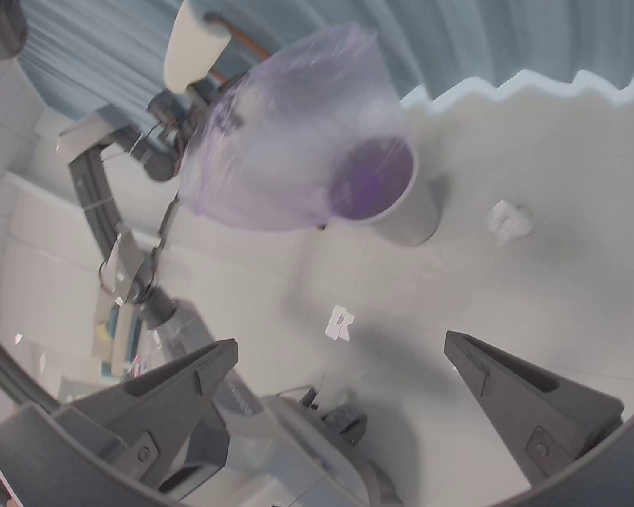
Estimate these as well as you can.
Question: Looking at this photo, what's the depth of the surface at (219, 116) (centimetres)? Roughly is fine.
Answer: Close to 29 centimetres.

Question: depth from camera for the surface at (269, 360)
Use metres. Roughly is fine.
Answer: 0.84 metres from the camera.

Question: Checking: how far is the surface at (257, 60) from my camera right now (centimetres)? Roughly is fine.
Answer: Somewhere near 71 centimetres.

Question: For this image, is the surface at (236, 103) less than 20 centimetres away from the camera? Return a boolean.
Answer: false

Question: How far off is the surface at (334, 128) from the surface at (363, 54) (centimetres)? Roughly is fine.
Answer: Somewhere around 13 centimetres.

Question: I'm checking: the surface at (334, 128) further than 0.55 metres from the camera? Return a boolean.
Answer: false

